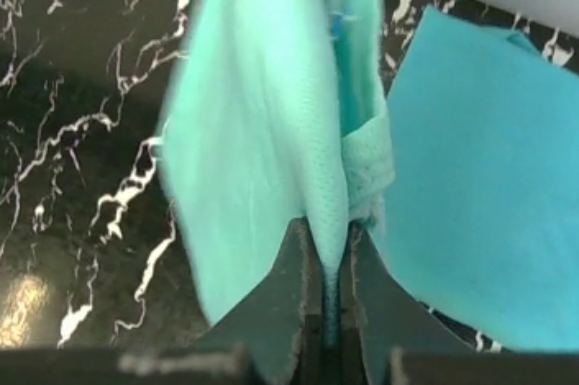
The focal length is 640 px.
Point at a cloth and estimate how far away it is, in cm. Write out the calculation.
Pixel: (538, 181)
Edge pixels: (455, 318), (567, 72)
Size in pixels = sqrt((567 - 455)^2 + (318 - 72)^2) = 270 px
Actual size: about 20.2 cm
Depth = focal length * actual size / size in pixels = 640 * 20.2 / 270 = 47.9 cm
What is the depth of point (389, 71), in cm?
50.2
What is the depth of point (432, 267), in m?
0.442
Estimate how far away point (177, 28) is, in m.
0.504
